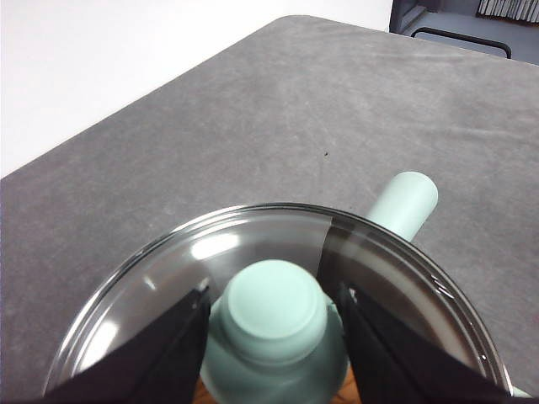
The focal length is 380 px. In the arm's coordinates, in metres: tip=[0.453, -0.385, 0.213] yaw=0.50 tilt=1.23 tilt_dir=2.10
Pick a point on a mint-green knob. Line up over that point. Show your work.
Mint-green knob: at (274, 323)
Where the gripper would land: (279, 294)
Offset right in the image ≈ 0.000 m
Offset up in the image ≈ -0.017 m
Image right, in the arm's axes = (cos(yaw), sin(yaw)) = (cos(0.50), sin(0.50)) = (0.878, 0.479)
Image up, in the arm's axes = (-sin(yaw), cos(yaw)) = (-0.479, 0.878)
Move = offset right * image right + offset up * image up = 0.000 * (0.878, 0.479) + (-0.017) * (-0.479, 0.878) = (0.008, -0.015) m
Goal = tip + move = (0.453, -0.385) + (0.008, -0.015) = (0.461, -0.400) m
Distance to move = sqrt(0.008^2 + (-0.015)^2) = 0.017 m
Lined up before moving (within 0.02 m)? 0.017 < 0.02, so yes
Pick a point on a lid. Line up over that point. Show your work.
Lid: at (278, 253)
Where the gripper would land: (279, 294)
Offset right in the image ≈ -0.003 m
Offset up in the image ≈ 0.057 m
Image right, in the arm's axes = (cos(yaw), sin(yaw)) = (cos(0.50), sin(0.50)) = (0.878, 0.479)
Image up, in the arm's axes = (-sin(yaw), cos(yaw)) = (-0.479, 0.878)
Move = offset right * image right + offset up * image up = -0.003 * (0.878, 0.479) + 0.057 * (-0.479, 0.878) = (-0.030, 0.049) m
Goal = tip + move = (0.453, -0.385) + (-0.030, 0.049) = (0.423, -0.336) m
Distance to move = sqrt((-0.030)^2 + 0.049^2) = 0.057 m
Lined up before moving (within 0.02 m)? 0.057 >= 0.02, so no
